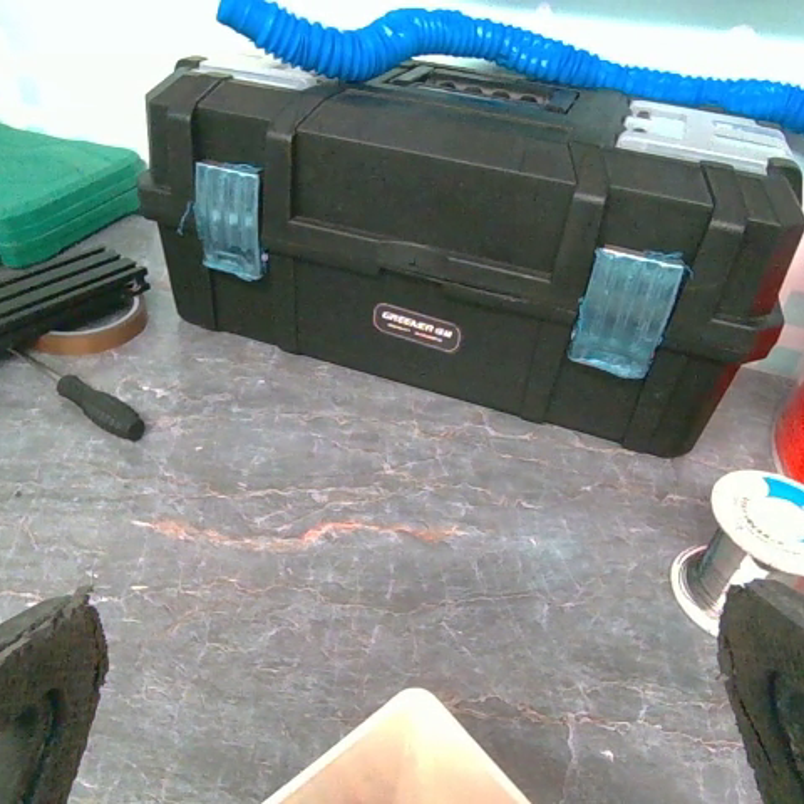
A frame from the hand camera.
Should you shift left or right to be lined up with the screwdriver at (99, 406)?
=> left
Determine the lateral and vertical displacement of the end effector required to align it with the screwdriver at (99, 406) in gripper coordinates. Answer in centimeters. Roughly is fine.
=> left 18, down 11
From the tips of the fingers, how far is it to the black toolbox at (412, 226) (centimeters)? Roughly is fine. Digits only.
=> 32
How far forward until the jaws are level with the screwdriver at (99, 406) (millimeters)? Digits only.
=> 283
